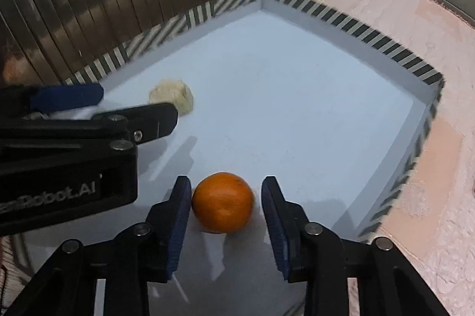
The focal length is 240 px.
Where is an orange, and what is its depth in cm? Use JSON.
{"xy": [223, 199], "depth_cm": 10.4}
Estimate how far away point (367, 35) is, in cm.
18.4
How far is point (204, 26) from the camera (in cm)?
23.7
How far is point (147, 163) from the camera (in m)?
0.160
